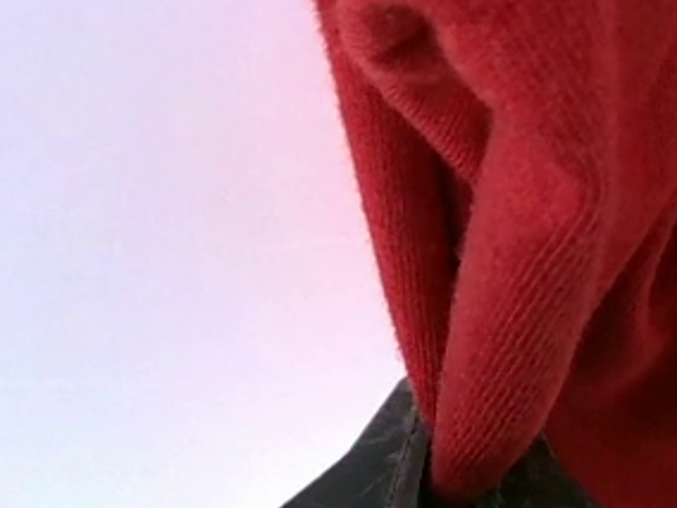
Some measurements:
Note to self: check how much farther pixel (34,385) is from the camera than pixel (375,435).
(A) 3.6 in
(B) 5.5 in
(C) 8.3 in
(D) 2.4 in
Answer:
C
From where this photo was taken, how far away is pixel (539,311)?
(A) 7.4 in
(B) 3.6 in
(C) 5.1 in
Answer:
B
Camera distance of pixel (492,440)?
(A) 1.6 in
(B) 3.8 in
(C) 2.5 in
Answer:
B
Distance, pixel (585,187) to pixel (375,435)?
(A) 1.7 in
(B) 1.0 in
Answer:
A
